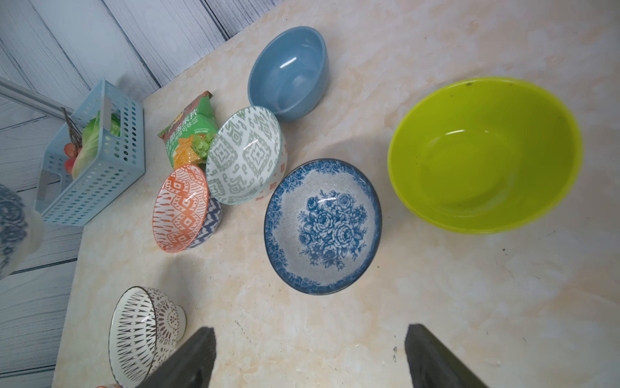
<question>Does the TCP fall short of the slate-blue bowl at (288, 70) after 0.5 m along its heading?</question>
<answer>Nope</answer>
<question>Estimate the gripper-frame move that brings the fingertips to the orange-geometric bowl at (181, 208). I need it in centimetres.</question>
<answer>20.0 cm to the left / 7.2 cm down / 23.7 cm forward</answer>
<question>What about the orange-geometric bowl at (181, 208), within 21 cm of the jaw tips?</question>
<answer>Nope</answer>
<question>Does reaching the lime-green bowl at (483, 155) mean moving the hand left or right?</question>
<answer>Right</answer>
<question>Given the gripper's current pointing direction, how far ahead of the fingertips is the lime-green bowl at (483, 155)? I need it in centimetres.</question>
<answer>12.2 cm</answer>
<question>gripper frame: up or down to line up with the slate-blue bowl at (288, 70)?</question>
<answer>Up</answer>
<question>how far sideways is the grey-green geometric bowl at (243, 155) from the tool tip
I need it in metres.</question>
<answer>0.094 m to the left</answer>
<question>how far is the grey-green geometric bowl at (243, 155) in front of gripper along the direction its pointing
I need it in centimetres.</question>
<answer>24.4 cm</answer>
